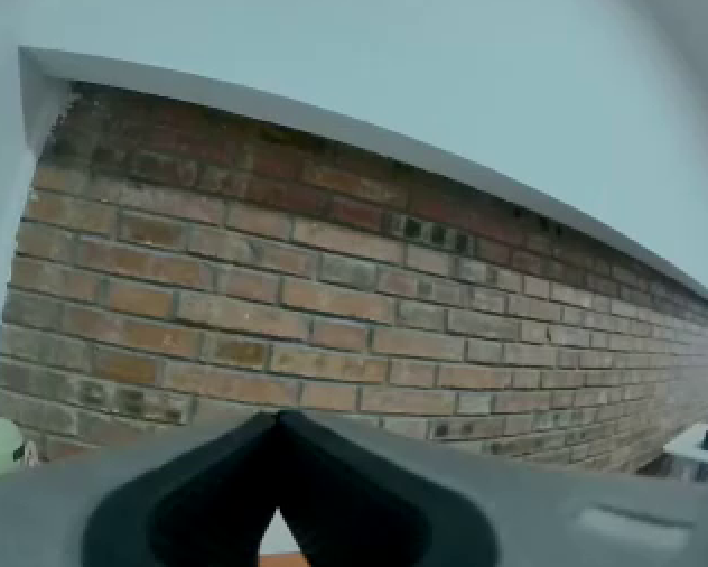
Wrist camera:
Depth estimate for pixel (384, 101), please. Use inches. Roughly is fine. Digits only. 20
For pixel (554, 14) and pixel (408, 12), how much farther from the camera is the first? Use inches. Roughly is fine. Digits only. 11
Let me know the depth of pixel (543, 108). Use inches. Roughly is fine. Digits only. 28
Who's farther from the camera here, pixel (438, 406) or pixel (310, 135)? pixel (438, 406)
How far away from the viewer does pixel (388, 243) sit? Use inches. Roughly is fine. Digits only. 27
From pixel (543, 108), how far is pixel (384, 101)? Use inches. Roughly is fine. Digits only. 18
